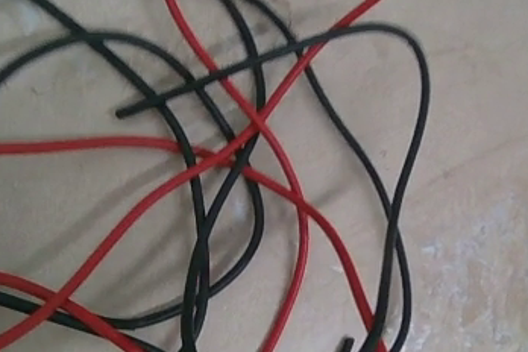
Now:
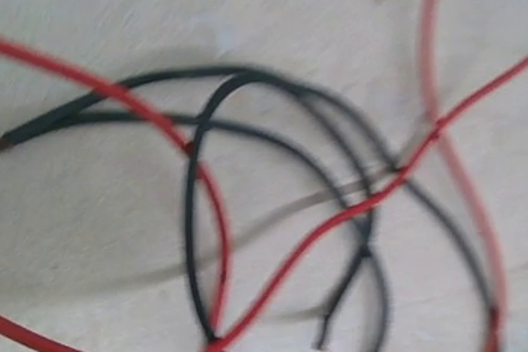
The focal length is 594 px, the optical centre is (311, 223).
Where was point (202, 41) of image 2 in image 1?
[6, 22]
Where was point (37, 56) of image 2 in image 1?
out of view
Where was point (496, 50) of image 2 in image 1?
out of view
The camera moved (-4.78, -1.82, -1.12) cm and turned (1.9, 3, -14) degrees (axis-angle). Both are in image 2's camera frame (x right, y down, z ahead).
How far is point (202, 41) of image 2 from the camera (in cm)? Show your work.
Same point in image 1: (6, 22)
Lens distortion: small
Corrected for the turn = (6, 22) rotated by (-1.9, -3, 14) degrees = (27, -34)
Parallax in x = 27 - 202 = -175 px
Pixels from centre = 27 - 311 = -284 px
Depth = (focal length * move right - pixels from centre * move ahead) / parallax = (594 * (-4.78) - (-284) * (-1.12)) / (-175) = (-2839.32 - 318.08) / (-175) = -3157.4 / (-175) = 18.0 cm
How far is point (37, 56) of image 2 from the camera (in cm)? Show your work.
Same point in image 1: out of view, so can't triangulate
Depth ≈ 15.4 cm
